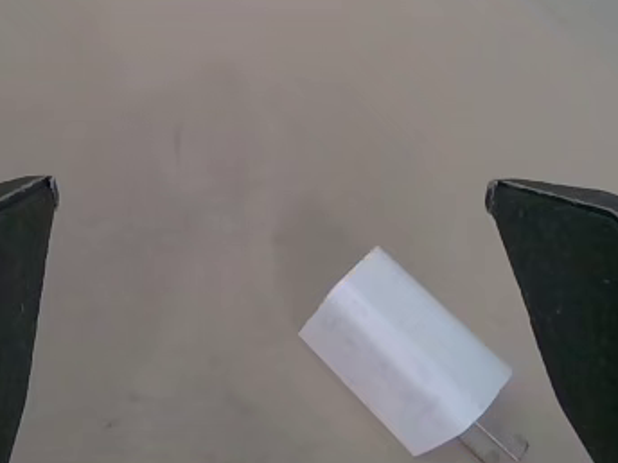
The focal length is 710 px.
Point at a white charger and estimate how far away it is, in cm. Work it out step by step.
Position in the image: (406, 352)
Endpoints: (335, 285), (473, 424)
Size in the image = √((473 - 335)² + (424 - 285)²) = 196 px
True size ≈ 5.0 cm
Depth = focal length × true size / size in the image = 710 × 5.0 / 196 = 18.1 cm
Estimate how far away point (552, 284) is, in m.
0.088
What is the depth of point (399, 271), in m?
0.201
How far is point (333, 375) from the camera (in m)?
0.213
